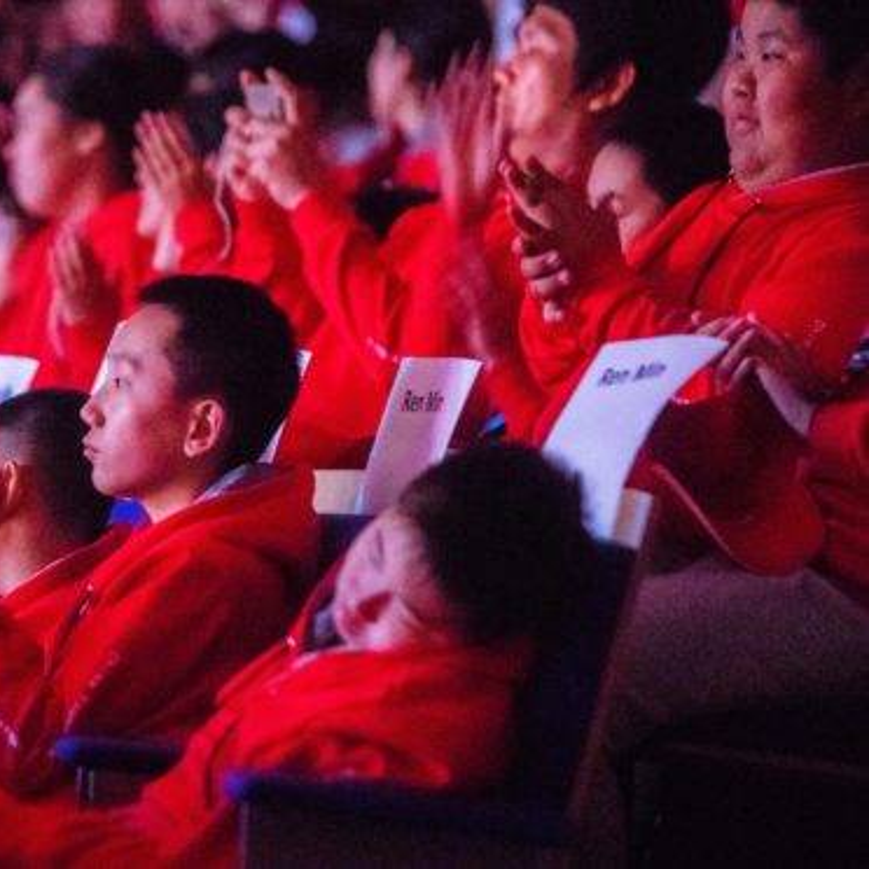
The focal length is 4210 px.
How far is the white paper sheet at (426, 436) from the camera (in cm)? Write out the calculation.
Opposite edges: (431, 357), (376, 514)
Real size ~ 22.3 cm
Size in the image = sqrt((431 - 376)**2 + (514 - 357)**2) = 166 px
Depth = focal length * real size / size in the image = 4210 * 22.3 / 166 = 565.6 cm
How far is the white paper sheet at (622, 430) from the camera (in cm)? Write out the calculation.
Opposite edges: (708, 336), (592, 536)
Real size ~ 25.7 cm
Size in the image = sqrt((708 - 592)**2 + (536 - 336)**2) = 231 px
Depth = focal length * real size / size in the image = 4210 * 25.7 / 231 = 468.4 cm
